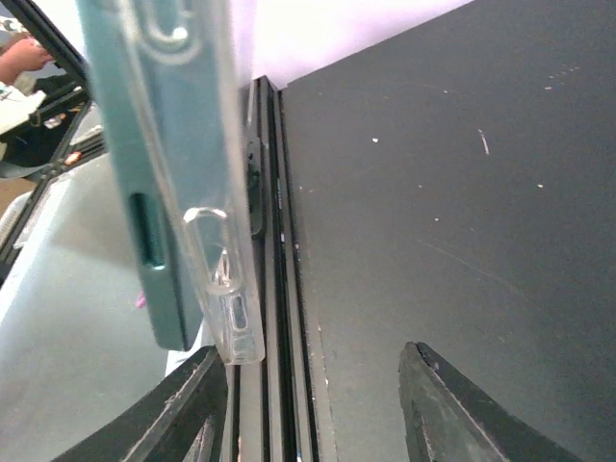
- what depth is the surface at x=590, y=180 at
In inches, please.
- 13.2 inches.
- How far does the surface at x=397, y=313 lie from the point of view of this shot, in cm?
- 33.3 centimeters.
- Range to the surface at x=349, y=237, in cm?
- 40.6 centimeters.
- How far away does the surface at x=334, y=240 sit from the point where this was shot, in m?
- 0.413 meters.
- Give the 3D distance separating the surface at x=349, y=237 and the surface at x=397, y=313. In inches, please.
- 4.1 inches.
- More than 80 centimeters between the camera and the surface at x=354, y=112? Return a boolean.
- False
